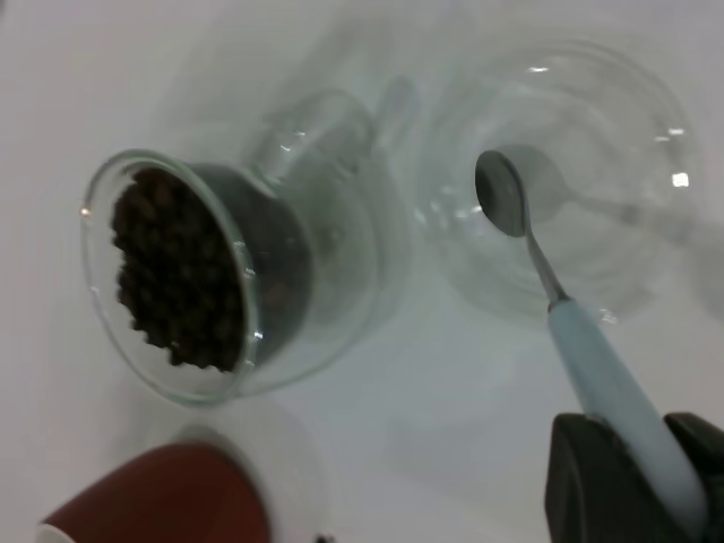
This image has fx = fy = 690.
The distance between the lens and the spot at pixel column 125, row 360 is 38.4 centimeters.
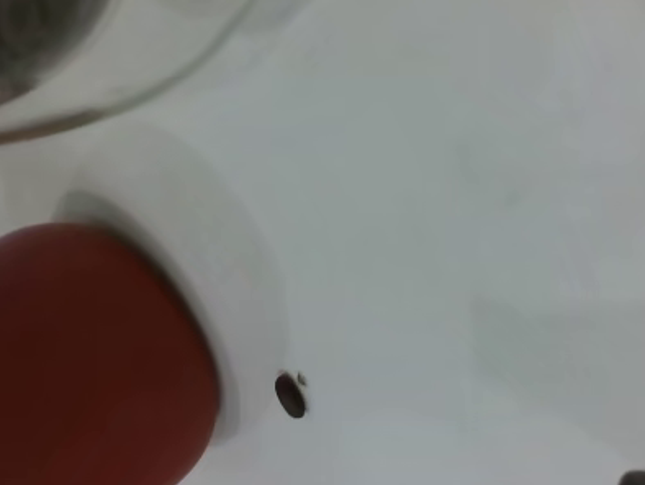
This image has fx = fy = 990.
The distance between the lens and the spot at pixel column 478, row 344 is 21.3 centimeters.
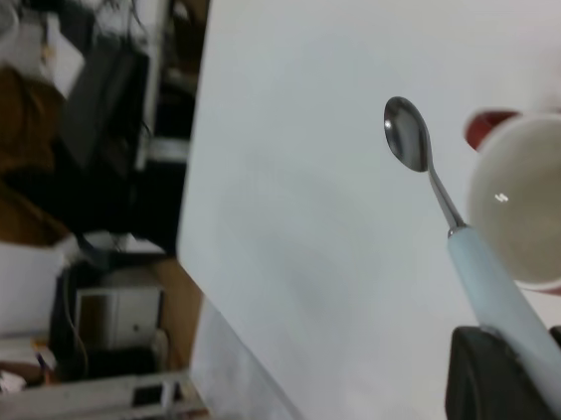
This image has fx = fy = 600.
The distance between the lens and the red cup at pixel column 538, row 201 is 30.2 centimeters.
